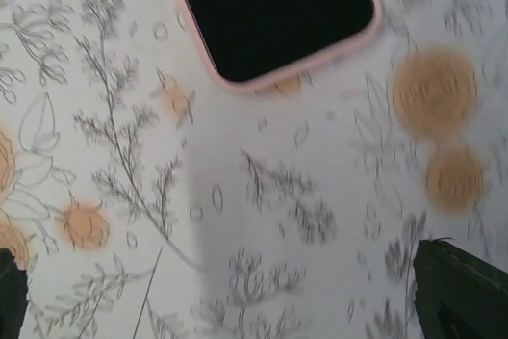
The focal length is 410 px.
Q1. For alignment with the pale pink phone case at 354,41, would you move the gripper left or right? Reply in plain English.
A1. For alignment with the pale pink phone case, the direction of travel is right.

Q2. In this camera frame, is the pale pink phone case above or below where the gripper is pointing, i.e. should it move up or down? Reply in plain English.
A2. To face the pale pink phone case head-on, the arm should shift in its camera frame up.

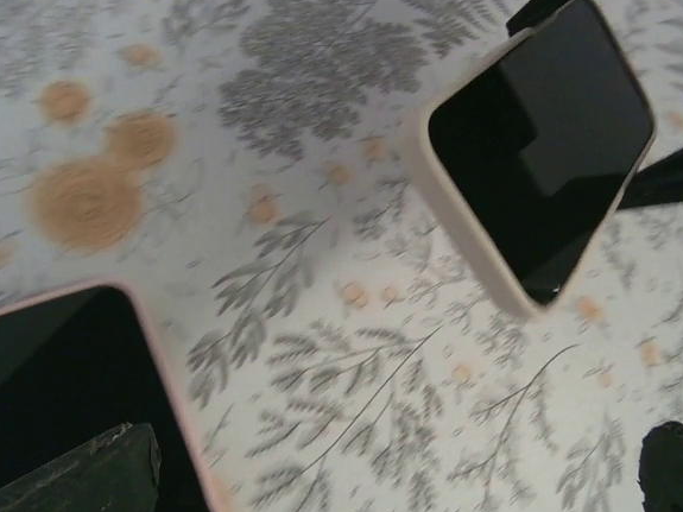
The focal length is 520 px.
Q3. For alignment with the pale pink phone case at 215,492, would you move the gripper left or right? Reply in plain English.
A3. For alignment with the pale pink phone case at 215,492, the direction of travel is left.

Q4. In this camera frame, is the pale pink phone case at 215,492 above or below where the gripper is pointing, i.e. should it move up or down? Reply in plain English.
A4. To face the pale pink phone case at 215,492 head-on, the arm should shift in its camera frame down.

